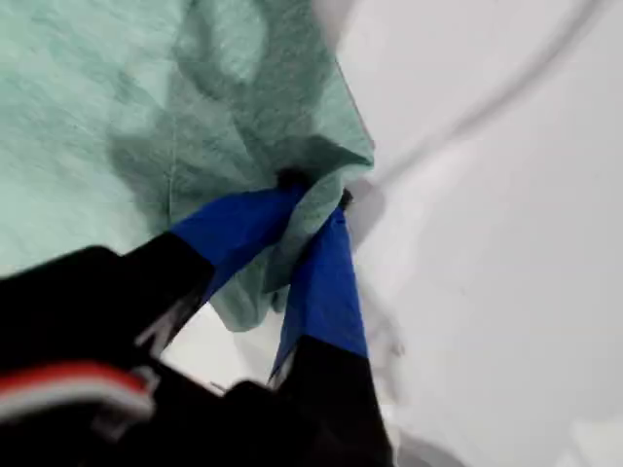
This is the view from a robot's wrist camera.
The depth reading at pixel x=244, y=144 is 14.3 cm.
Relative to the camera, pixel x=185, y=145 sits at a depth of 15.0 cm.
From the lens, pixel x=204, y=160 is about 14.8 cm away.
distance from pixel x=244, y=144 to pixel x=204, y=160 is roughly 1.4 cm
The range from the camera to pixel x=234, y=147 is 14.4 cm.
